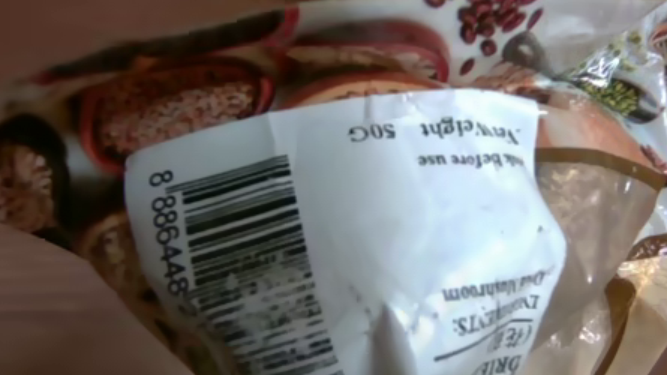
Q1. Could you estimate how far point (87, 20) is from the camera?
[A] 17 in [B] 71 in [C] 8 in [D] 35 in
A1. A

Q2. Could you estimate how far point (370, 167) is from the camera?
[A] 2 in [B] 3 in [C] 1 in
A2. B

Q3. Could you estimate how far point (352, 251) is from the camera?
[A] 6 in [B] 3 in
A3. B

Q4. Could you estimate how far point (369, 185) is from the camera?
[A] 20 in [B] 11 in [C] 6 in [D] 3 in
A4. D

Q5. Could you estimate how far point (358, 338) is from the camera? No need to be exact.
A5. 3 in

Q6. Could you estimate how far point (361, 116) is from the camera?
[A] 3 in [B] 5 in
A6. A

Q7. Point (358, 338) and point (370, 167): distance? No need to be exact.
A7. 1 in

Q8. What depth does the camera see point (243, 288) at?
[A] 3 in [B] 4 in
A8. A

